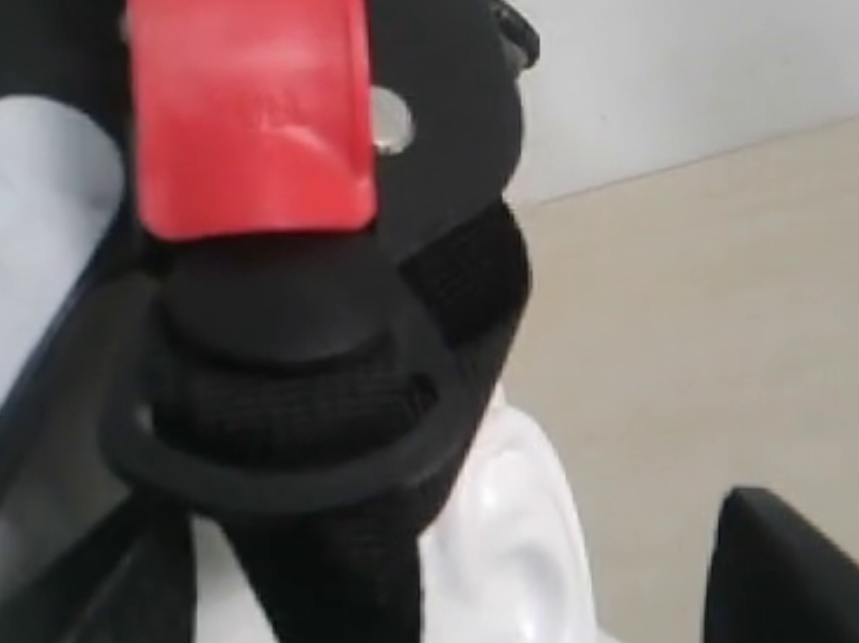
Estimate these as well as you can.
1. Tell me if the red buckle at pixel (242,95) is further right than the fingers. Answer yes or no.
No.
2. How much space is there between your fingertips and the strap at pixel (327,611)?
1.8 centimetres.
